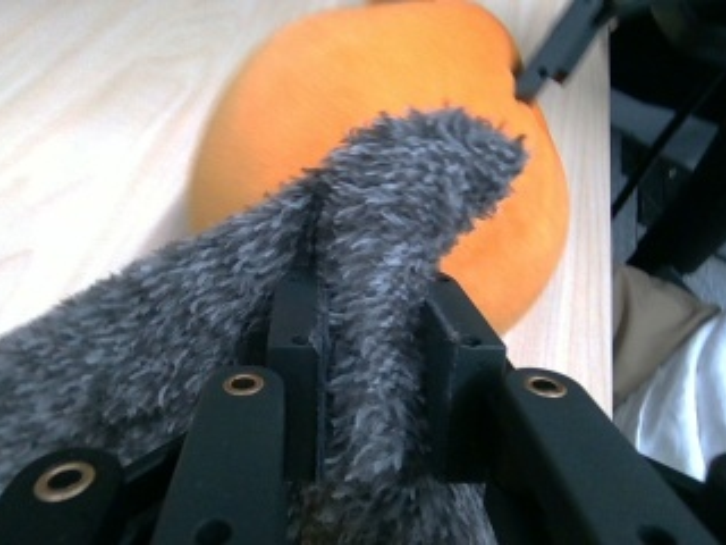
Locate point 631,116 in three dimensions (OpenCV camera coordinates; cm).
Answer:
(74.2, -43.2, 143.0)

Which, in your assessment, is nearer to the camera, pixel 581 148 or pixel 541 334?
pixel 541 334

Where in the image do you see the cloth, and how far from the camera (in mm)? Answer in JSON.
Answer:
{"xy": [407, 194], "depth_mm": 95}

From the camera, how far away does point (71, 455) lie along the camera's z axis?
59 millimetres

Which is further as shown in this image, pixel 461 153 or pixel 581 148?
pixel 581 148

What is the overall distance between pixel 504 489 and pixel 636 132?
1645 mm

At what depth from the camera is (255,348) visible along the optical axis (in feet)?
0.318

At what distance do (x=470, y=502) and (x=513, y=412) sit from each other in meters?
0.025

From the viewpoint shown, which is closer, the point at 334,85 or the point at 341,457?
the point at 341,457

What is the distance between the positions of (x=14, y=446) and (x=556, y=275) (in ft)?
0.726

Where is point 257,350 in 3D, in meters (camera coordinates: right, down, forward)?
(-0.021, 0.016, 0.097)

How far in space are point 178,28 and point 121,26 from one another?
0.095 ft

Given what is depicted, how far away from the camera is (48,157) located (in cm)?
19.5

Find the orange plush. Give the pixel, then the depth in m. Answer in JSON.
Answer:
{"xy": [384, 78], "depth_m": 0.140}

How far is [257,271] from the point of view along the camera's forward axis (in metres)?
0.099

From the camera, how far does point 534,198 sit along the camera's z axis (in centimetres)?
14.8

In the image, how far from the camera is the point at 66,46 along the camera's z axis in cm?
23.0

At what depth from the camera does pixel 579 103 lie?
325mm

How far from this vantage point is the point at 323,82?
141 millimetres
